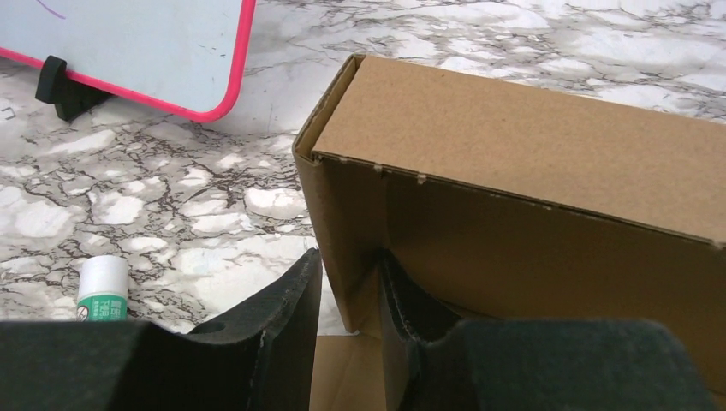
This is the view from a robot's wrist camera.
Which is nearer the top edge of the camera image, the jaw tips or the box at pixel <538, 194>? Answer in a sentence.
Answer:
The box at pixel <538, 194> is closer to the top edge than the jaw tips.
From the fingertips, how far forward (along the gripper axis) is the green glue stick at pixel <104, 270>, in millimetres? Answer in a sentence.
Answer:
The approach-axis offset between the TCP and the green glue stick at pixel <104, 270> is 11 millimetres.
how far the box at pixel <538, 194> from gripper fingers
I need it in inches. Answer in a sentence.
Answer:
The separation between the fingertips and the box at pixel <538, 194> measures 3 inches.
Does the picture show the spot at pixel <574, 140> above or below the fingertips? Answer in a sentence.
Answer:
In the picture, the spot at pixel <574, 140> is above the fingertips.
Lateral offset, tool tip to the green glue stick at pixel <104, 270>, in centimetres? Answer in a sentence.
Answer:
The arm's lateral step to align the jaws with the green glue stick at pixel <104, 270> is 12 centimetres left.
